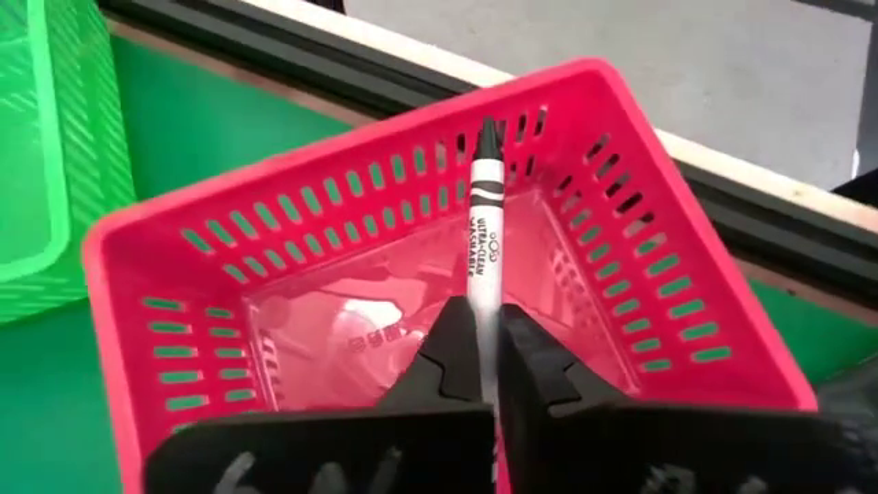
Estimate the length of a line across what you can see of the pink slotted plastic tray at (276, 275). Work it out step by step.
Physical size ≈ 15.4 cm
Edges: (94, 309), (713, 233)
Apparent size = √((713 − 94)² + (309 − 233)²) = 624 px
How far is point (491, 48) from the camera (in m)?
1.208
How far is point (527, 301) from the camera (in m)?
0.162
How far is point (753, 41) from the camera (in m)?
1.151
